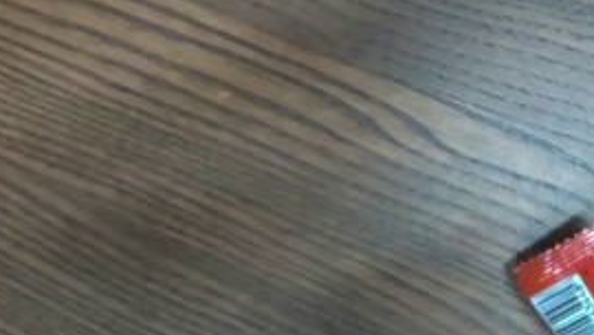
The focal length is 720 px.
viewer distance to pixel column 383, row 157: 221 mm
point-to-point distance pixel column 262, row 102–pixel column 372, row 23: 43 mm
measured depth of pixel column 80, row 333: 232 mm
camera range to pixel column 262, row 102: 226 mm
